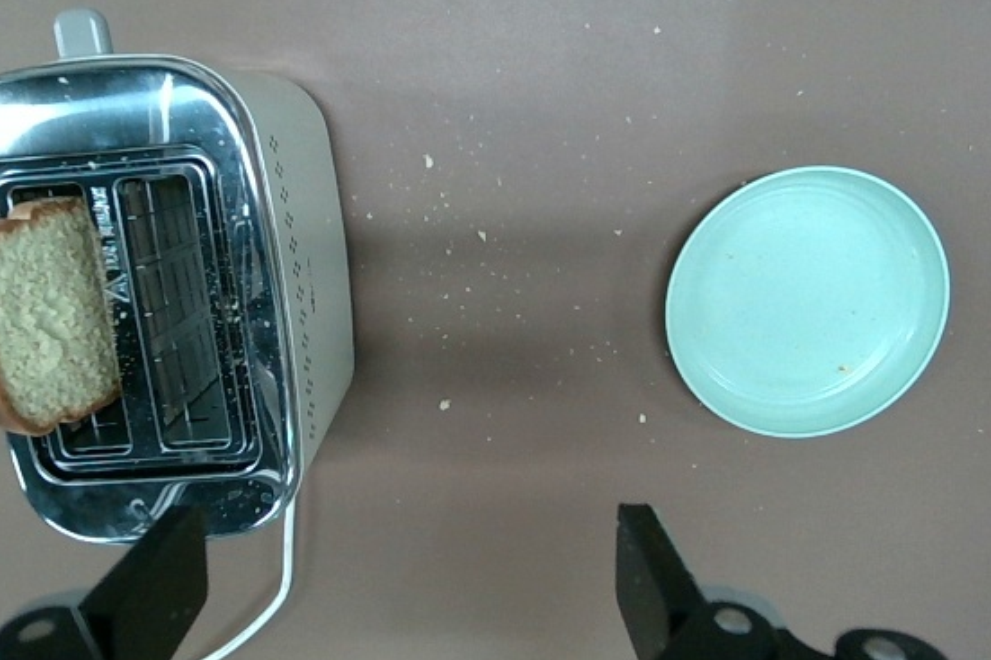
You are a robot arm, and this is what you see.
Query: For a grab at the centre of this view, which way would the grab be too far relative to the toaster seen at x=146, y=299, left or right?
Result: right
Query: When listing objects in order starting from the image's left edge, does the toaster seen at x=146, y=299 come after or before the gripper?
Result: before
